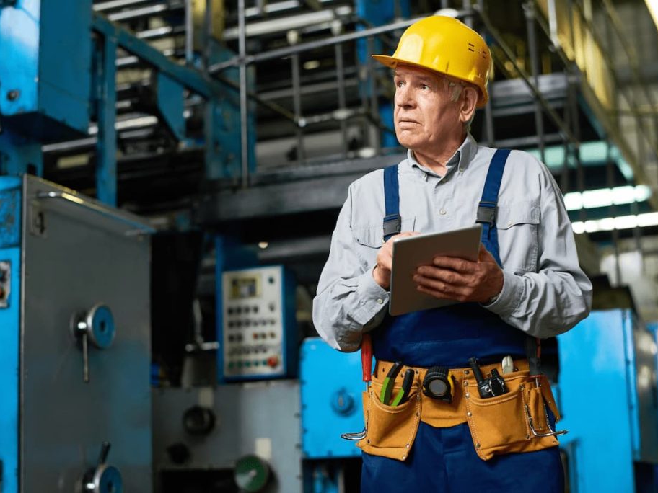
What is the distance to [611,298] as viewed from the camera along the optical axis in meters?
5.32

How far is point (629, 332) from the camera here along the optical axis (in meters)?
4.02

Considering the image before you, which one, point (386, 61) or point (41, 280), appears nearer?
point (386, 61)

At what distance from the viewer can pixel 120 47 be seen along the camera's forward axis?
4.57 m

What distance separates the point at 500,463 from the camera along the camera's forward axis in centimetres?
196

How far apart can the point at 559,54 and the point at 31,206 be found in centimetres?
313

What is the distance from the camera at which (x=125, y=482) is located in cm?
404

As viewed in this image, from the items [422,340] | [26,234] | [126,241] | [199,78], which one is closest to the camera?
[422,340]

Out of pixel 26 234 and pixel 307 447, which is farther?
pixel 307 447

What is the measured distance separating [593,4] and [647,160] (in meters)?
3.11

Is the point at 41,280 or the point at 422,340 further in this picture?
the point at 41,280

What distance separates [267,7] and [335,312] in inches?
168

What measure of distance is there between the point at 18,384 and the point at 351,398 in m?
1.52

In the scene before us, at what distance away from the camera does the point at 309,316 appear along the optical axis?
622 cm

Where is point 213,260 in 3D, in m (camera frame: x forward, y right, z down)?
(5.73, -0.73, 0.09)

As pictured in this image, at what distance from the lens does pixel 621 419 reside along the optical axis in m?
3.96

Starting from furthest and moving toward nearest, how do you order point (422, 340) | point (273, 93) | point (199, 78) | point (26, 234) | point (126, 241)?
point (273, 93)
point (199, 78)
point (126, 241)
point (26, 234)
point (422, 340)

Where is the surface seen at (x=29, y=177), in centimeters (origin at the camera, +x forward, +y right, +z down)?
(358, -119, -27)

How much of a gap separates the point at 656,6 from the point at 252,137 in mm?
3557

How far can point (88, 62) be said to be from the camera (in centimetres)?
408

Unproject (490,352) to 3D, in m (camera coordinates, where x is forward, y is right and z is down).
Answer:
(2.02, 0.36, 0.24)

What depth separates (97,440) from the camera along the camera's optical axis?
3.86 m

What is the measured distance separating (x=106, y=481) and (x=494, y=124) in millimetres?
3775
